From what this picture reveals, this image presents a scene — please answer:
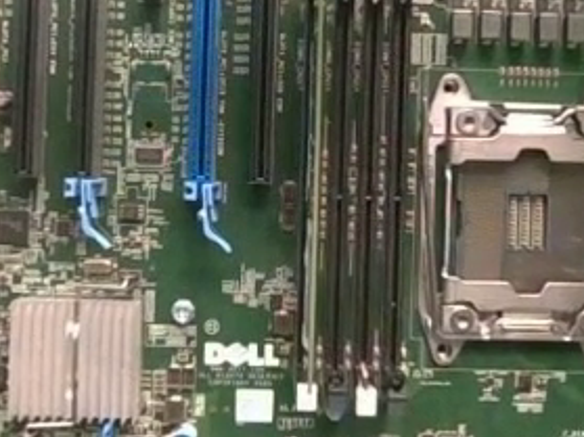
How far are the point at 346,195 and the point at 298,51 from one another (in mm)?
55

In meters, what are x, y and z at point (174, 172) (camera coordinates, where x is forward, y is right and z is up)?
(0.294, -0.042, 0.017)

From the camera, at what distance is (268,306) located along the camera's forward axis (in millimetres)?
297

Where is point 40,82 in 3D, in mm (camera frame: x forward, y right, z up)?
(287, -88, 48)

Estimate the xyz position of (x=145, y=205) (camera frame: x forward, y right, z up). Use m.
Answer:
(0.295, -0.052, 0.005)

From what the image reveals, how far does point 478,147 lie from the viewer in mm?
287

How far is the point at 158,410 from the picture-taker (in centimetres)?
29.9

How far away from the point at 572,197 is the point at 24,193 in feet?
0.643

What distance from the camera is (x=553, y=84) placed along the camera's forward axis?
11.62 inches

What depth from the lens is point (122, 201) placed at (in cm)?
29.4

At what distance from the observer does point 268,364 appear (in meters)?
0.299

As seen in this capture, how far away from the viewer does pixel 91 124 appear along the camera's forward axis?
287 millimetres

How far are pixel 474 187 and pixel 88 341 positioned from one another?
146 millimetres

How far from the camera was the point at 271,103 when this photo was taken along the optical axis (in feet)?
0.949

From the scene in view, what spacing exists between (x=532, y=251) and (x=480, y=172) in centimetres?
3.4

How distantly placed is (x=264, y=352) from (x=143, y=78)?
0.107 meters

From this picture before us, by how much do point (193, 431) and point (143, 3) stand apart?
0.504 ft

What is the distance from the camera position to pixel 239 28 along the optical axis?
0.959 feet
